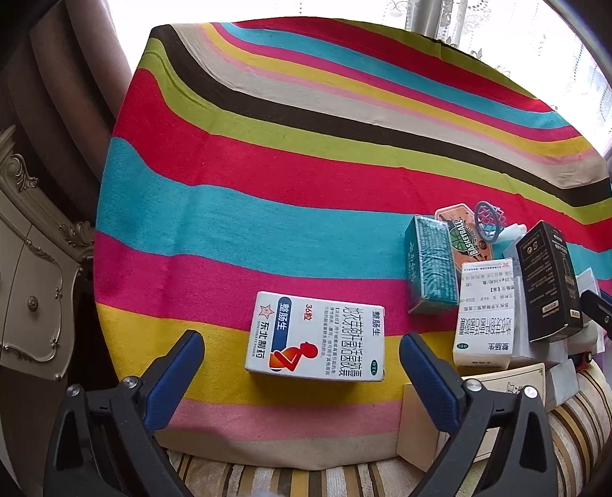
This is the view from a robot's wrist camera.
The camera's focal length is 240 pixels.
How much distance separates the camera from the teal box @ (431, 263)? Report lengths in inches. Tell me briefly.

About 5.7 inches.

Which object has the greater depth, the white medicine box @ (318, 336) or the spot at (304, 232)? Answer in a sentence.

I'd go with the spot at (304, 232).

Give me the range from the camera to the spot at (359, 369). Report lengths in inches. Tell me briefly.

Roughly 4.0 inches.

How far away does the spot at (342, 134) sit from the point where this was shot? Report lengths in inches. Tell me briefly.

Maybe 10.1 inches.

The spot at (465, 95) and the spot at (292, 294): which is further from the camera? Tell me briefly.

The spot at (465, 95), I'd say.

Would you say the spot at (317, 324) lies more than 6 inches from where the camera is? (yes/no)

No.

